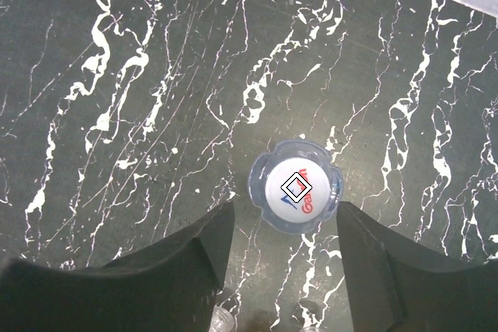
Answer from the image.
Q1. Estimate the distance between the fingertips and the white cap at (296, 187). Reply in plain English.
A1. I'd put it at 14 millimeters.

